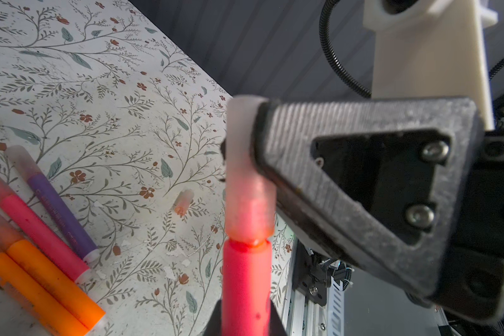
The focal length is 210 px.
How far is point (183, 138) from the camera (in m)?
0.37
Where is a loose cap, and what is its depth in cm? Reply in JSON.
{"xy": [183, 202], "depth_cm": 30.2}
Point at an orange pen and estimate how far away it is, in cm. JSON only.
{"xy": [31, 302], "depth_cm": 16.7}
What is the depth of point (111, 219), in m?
0.24
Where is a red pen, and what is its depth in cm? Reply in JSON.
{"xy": [246, 288], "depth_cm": 5.9}
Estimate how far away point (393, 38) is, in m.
0.10
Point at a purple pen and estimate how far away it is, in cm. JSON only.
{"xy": [60, 213], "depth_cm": 20.6}
